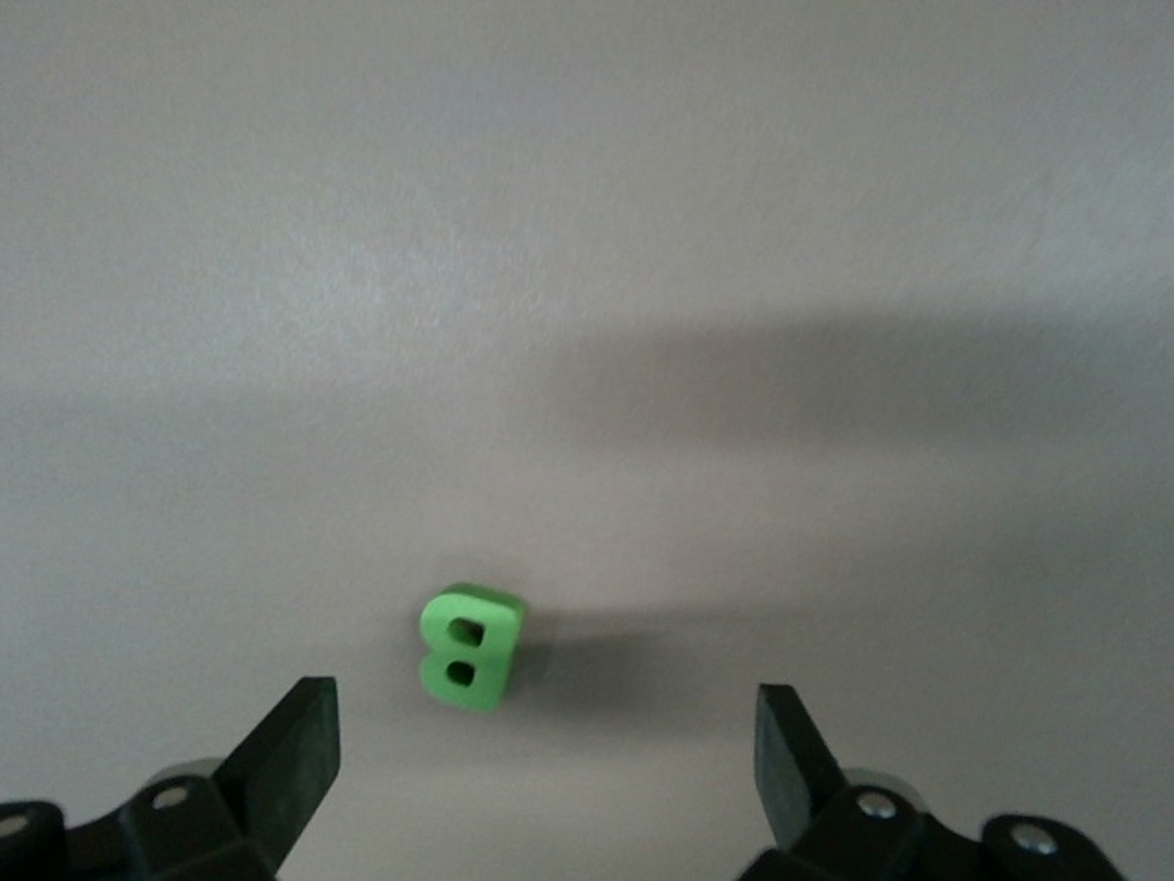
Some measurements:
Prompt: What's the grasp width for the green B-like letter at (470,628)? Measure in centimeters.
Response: approx. 2.5 centimeters

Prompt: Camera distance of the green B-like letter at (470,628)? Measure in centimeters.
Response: approx. 19.5 centimeters

